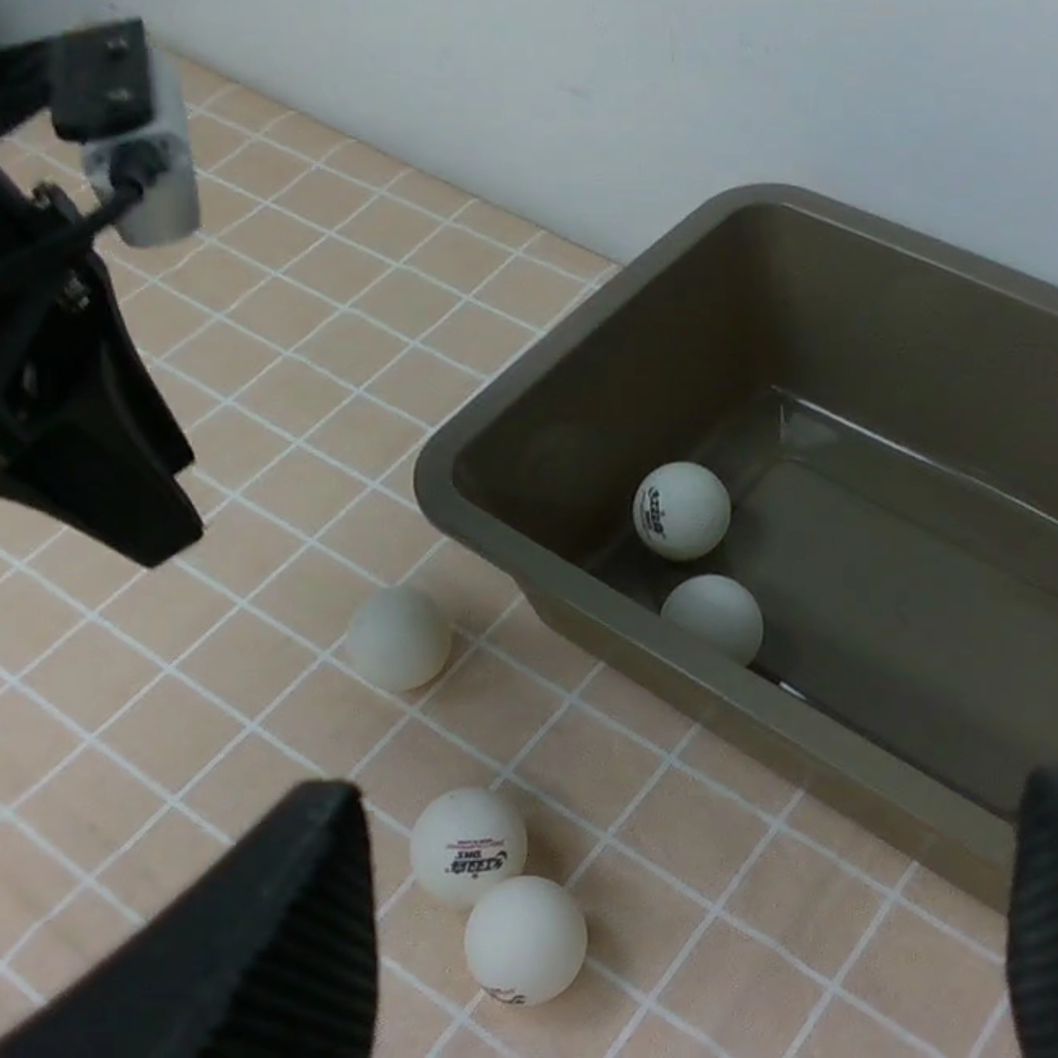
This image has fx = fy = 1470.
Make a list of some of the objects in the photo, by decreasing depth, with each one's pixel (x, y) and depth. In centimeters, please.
1. white ping pong ball: [681, 510]; 58.8 cm
2. white ping pong ball: [720, 611]; 55.8 cm
3. white ping pong ball: [399, 640]; 55.5 cm
4. white ping pong ball: [469, 840]; 49.3 cm
5. white ping pong ball: [526, 938]; 47.1 cm

